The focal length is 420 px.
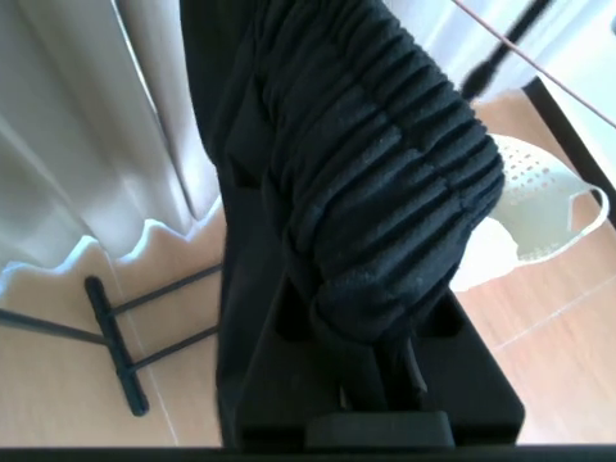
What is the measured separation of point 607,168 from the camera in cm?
151.2

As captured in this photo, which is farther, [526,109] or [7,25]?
[526,109]

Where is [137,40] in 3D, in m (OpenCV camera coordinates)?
(-0.255, -0.287, 0.628)

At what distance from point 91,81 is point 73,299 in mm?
781

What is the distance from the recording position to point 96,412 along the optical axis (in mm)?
1122

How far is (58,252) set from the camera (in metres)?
1.13

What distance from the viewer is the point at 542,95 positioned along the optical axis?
1.60 m

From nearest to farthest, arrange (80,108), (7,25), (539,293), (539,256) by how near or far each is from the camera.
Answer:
(7,25) → (80,108) → (539,256) → (539,293)

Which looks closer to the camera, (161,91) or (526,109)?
(161,91)

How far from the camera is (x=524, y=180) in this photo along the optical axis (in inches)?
50.32

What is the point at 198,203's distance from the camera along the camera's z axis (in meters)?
1.20

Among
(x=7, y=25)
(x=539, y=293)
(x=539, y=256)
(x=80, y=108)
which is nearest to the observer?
(x=7, y=25)

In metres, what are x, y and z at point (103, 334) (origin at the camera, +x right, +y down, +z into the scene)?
(-0.572, 0.289, 1.179)

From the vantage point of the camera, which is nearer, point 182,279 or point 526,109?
point 182,279

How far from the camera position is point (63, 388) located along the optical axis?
3.707ft

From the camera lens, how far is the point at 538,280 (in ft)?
4.74

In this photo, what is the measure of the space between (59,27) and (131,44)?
4.04 inches

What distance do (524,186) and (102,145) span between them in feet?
3.92

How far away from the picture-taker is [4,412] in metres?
1.09

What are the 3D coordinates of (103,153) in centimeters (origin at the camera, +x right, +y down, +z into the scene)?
(-39.7, -15.2, 81.7)

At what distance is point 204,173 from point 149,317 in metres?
0.46

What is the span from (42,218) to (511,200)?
1.34 m

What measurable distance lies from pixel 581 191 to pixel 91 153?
126.0cm
